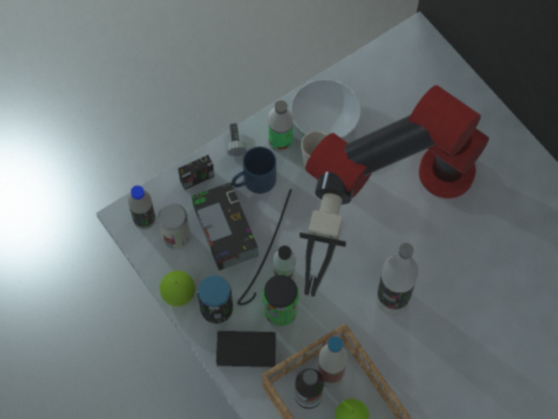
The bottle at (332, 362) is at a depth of 2.35m.
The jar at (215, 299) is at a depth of 2.45m.
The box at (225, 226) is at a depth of 2.59m.
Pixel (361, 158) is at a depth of 2.34m.
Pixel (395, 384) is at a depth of 2.50m.
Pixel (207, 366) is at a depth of 2.52m.
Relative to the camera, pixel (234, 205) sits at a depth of 2.61m.
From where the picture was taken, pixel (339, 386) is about 2.50m away.
